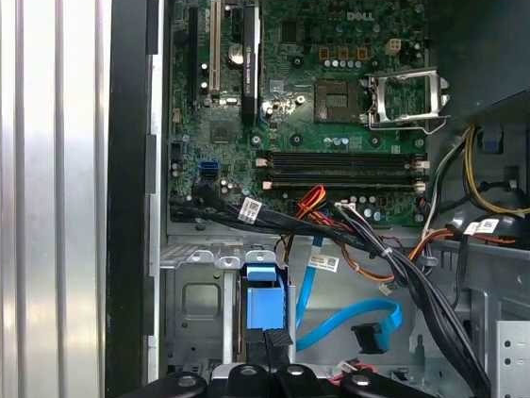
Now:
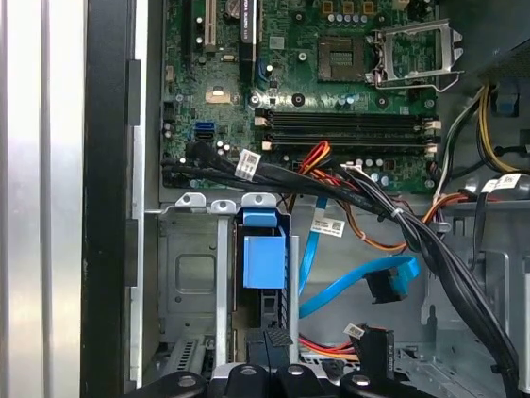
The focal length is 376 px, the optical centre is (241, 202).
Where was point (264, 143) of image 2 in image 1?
[265, 183]
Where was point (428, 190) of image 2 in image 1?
[418, 224]
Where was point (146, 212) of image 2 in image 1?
[161, 268]
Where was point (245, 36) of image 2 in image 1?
[248, 90]
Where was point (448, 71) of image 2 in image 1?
[436, 115]
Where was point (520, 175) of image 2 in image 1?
[498, 221]
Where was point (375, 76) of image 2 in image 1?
[369, 118]
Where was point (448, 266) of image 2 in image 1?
[431, 304]
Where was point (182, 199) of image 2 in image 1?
[193, 255]
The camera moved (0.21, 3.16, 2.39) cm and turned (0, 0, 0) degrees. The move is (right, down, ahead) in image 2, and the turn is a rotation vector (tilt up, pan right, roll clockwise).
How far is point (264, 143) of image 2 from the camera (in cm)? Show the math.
Same point in image 1: (265, 183)
Lens distortion: small
Without the rotation = (265, 183) rotated by (0, 0, 0) degrees = (265, 183)
Disparity in y = 183 - 143 = 40 px
Pixels from centre = 183 - 202 = -19 px
Depth = (focal length * move down - pixels from centre * move ahead) / disparity = (376 * 3.16 - (-19) * 2.39) / 40 = (1188.16 - (-45.41)) / 40 = 1233.57 / 40 = 30.8 cm
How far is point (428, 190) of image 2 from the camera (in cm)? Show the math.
Same point in image 1: (418, 224)
Lens distortion: small
Without the rotation = (418, 224) rotated by (0, 0, 0) degrees = (418, 224)
Disparity in y = 224 - 190 = 34 px
Pixels from centre = 224 - 202 = 22 px
Depth = (focal length * move down - pixels from centre * move ahead) / disparity = (376 * 3.16 - 22 * 2.39) / 34 = (1188.16 - 52.58) / 34 = 1135.58 / 34 = 33.4 cm
